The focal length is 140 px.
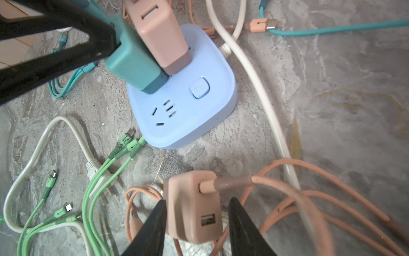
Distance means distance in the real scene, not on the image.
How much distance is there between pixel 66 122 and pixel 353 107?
32.4 centimetres

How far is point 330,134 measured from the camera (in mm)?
109

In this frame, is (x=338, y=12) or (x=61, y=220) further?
(x=61, y=220)

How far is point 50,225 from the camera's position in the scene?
18.5 centimetres

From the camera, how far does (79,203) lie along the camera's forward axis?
18.6cm

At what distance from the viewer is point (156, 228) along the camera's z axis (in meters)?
0.069

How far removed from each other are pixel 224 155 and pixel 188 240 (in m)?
0.069

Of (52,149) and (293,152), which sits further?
(52,149)

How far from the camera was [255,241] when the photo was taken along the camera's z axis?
6.1 centimetres

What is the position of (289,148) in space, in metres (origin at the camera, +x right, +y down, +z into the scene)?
(0.078, 0.018, 0.117)

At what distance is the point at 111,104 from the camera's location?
0.199 m

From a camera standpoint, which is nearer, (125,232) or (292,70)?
(292,70)

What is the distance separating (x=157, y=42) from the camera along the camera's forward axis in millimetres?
97

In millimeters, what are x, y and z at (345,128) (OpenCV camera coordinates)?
(113, 2, 107)

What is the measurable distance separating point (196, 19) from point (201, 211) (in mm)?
192

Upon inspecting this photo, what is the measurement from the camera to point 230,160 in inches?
5.15

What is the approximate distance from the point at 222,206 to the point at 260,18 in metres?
0.168

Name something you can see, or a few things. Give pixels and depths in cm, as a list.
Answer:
- teal plug (132, 66): 10.1 cm
- loose pink plug (192, 221): 8.8 cm
- blue socket (194, 115): 11.6 cm
